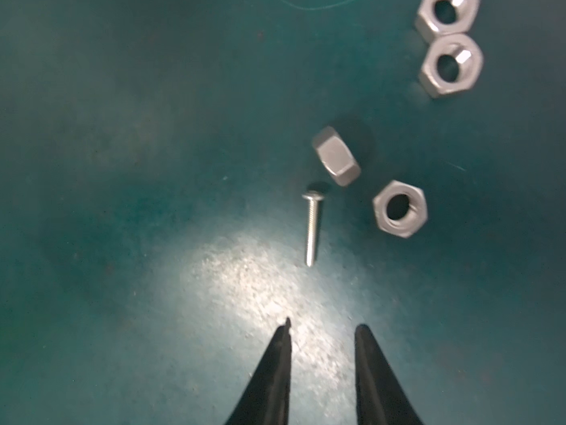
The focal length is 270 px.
Query: Scanning the gripper right-to-left across the camera view, does it line up with the silver nut near x=404, y=227 after or before crossing where it is now?
Result: Before
Query: If the silver nut near x=404, y=227 tows the thin silver screw near x=315, y=197 behind it, which way is the pair heading in the image, left or right?
Result: Right
